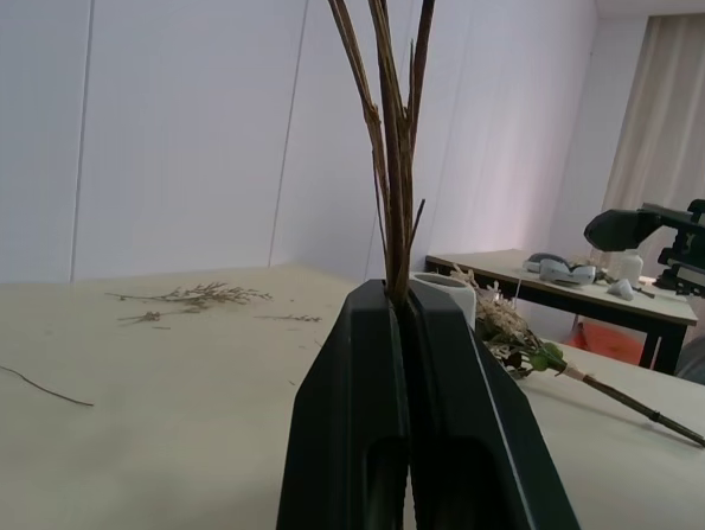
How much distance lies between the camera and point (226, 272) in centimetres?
83.9

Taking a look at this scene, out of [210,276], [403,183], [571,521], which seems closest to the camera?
[571,521]

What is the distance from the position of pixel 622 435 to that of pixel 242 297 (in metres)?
0.51

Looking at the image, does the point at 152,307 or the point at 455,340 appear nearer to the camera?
the point at 455,340

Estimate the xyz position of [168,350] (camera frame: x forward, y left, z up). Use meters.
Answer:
(0.471, 0.185, -0.086)

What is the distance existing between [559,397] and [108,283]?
0.59 metres

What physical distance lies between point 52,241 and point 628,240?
651mm

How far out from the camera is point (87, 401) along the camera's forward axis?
35.3 cm

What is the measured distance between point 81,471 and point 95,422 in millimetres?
53

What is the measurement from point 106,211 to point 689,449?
29.62 inches

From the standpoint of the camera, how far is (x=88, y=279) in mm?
654

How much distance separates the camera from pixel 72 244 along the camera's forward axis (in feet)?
2.07

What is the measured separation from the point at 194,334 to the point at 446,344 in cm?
49.6

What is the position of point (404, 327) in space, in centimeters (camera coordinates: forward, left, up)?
(7.9, -0.9, -1.1)

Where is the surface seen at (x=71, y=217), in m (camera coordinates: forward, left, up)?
(0.622, 0.374, 0.063)

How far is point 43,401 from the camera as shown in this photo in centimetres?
34.3

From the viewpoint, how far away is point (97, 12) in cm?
56.9

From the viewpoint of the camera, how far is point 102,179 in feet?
2.10

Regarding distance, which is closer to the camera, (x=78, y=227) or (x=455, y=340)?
(x=455, y=340)

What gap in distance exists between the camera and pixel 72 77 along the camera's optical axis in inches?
23.02

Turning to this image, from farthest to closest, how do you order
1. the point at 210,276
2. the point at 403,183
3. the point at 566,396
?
the point at 210,276, the point at 566,396, the point at 403,183

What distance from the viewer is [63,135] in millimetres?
592

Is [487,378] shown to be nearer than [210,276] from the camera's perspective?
Yes
